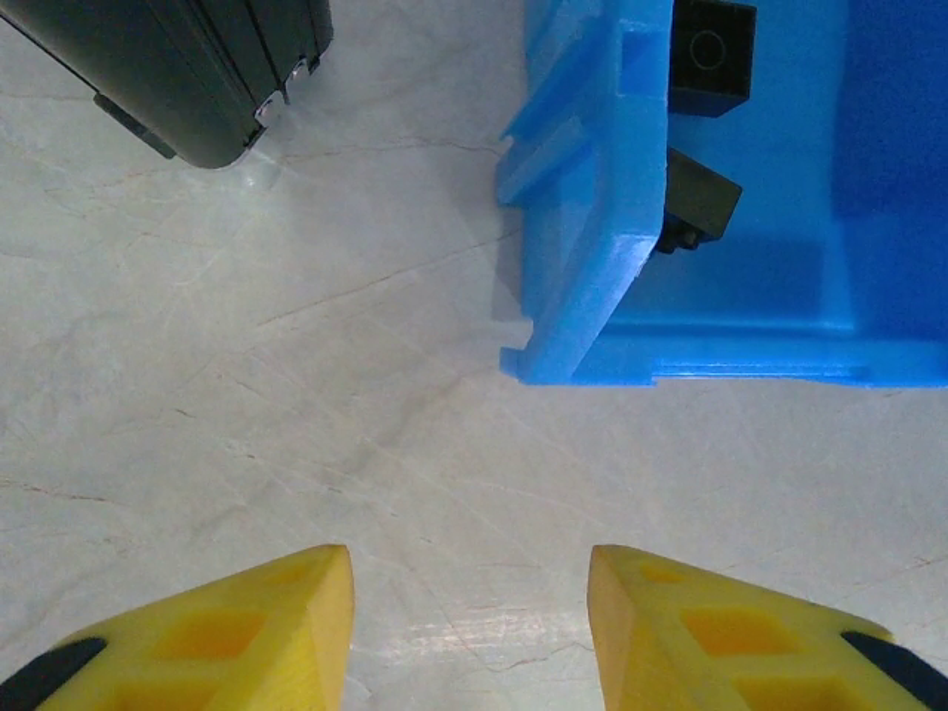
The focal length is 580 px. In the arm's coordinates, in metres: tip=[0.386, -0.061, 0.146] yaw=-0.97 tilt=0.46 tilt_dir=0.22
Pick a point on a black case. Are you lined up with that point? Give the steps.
Black case: at (196, 74)
Spot straight below the gripper: (407, 443)
Offset right in the picture ≈ -0.052 m
Offset up in the picture ≈ 0.097 m
Picture right, in the arm's axes = (cos(yaw), sin(yaw)) = (cos(-0.97), sin(-0.97)) = (0.565, -0.825)
Picture up, in the arm's axes = (-sin(yaw), cos(yaw)) = (0.825, 0.565)
Move = offset right × picture right + offset up × picture up = -0.052 × (0.565, -0.825) + 0.097 × (0.825, 0.565) = (0.051, 0.098) m
Target = tip + move = (0.386, -0.061) + (0.051, 0.098) = (0.437, 0.037) m
Distance to move = √(0.051² + 0.098²) = 0.110 m
Lined up (within 0.02 m)? 0.110 ≥ 0.02, so no
